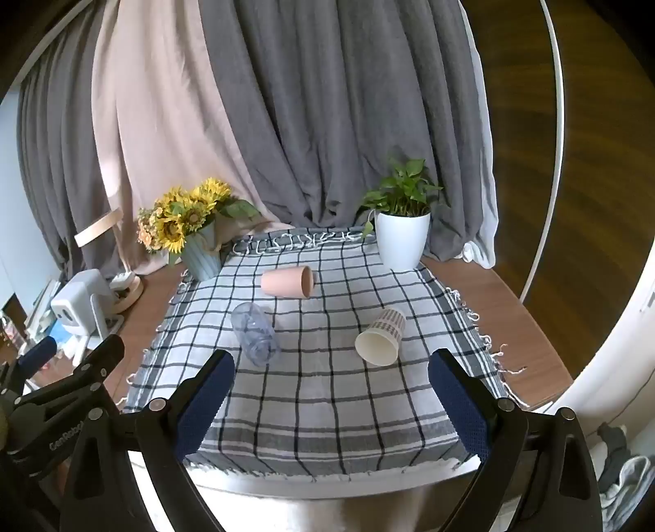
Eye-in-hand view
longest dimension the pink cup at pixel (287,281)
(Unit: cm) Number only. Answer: 12.4
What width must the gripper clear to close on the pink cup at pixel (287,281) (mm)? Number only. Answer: 67
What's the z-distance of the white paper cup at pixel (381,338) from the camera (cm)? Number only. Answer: 38.3
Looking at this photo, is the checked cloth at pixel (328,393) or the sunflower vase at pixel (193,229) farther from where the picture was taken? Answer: sunflower vase
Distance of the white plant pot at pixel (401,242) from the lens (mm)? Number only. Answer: 574
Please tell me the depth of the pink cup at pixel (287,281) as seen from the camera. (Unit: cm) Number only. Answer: 54.0
